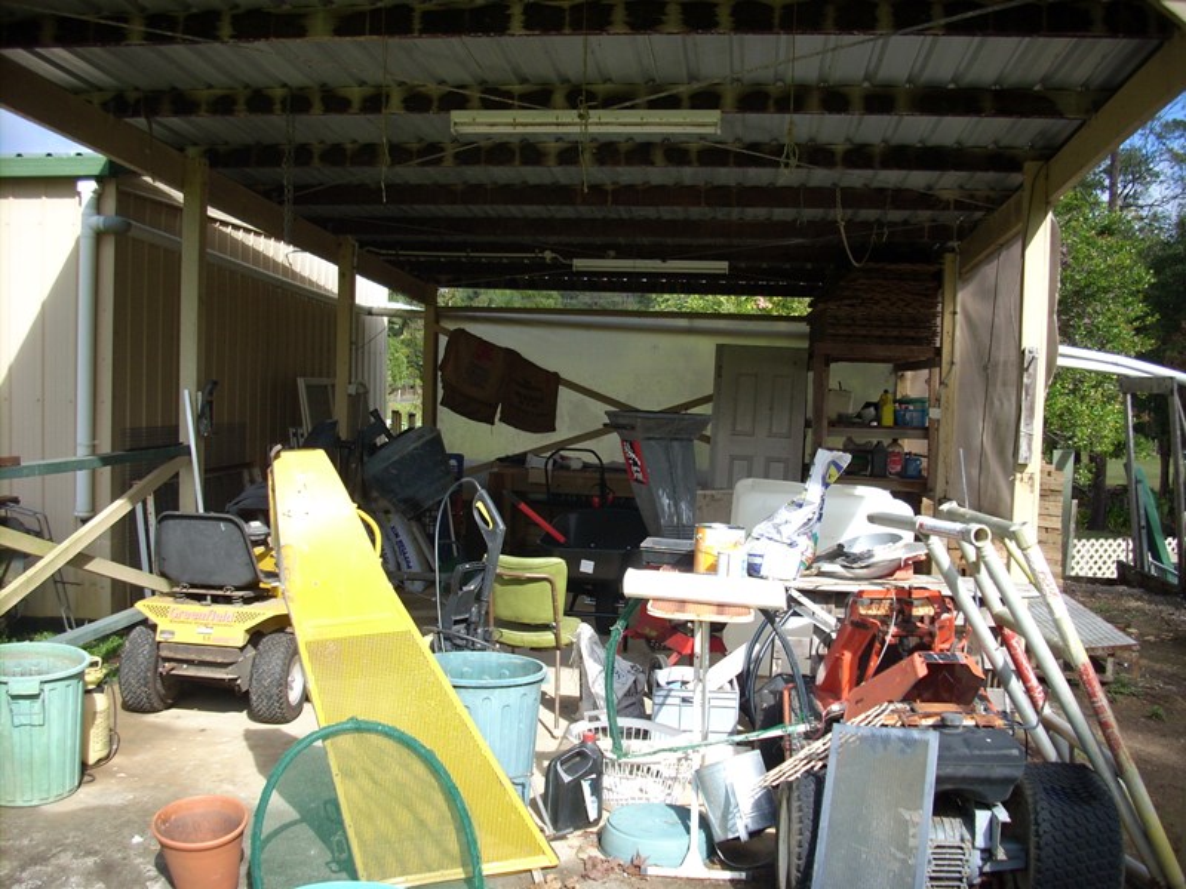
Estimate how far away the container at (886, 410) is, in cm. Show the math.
Edges: (886, 389), (885, 427)
Actual size ≈ 27.3 cm
Size in the image = sqrt((886 - 885)^2 + (427 - 389)^2) = 38 px
Focal length ≈ 1270 px
Distance = focal length * actual size / size in the image = 1270 * 27.3 / 38 = 912.4 cm
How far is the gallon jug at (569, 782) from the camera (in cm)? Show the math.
Edges: (575, 744), (572, 832)
Actual size ≈ 32.1 cm
Size in the image = sqrt((575 - 572)^2 + (832 - 744)^2) = 88 px
Distance = focal length * actual size / size in the image = 1270 * 32.1 / 88 = 463.3 cm
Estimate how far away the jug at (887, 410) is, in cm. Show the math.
Edges: (886, 389), (886, 427)
Actual size ≈ 27.4 cm
Size in the image = 427 - 389 = 38 px
Distance = focal length * actual size / size in the image = 1270 * 27.4 / 38 = 915.7 cm
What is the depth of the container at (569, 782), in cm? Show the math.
Edges: (576, 743), (573, 832)
Actual size ≈ 32.1 cm
Size in the image = sqrt((576 - 573)^2 + (832 - 743)^2) = 89 px
Distance = focal length * actual size / size in the image = 1270 * 32.1 / 89 = 458.1 cm
